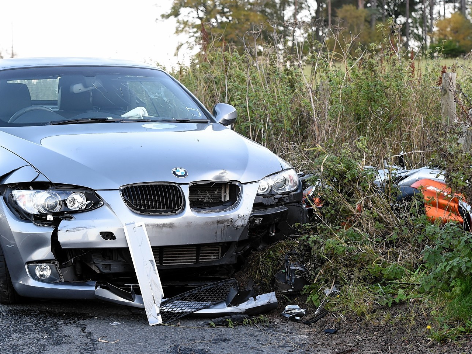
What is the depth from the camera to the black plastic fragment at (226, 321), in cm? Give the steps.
Opposite edges: (206, 322), (251, 317)
Physical size across the line of sight ~ 26.1 cm
Size in pixels = sqrt((251 - 206)**2 + (322 - 317)**2) = 45 px
Focal length ~ 640 px
Depth = focal length * physical size / size in pixels = 640 * 26.1 / 45 = 371.2 cm
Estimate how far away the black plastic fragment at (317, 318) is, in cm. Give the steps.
Opposite edges: (305, 324), (328, 311)
Physical size across the line of sight ~ 15.8 cm
Size in pixels = sqrt((328 - 305)**2 + (324 - 311)**2) = 26 px
Depth = focal length * physical size / size in pixels = 640 * 15.8 / 26 = 388.9 cm
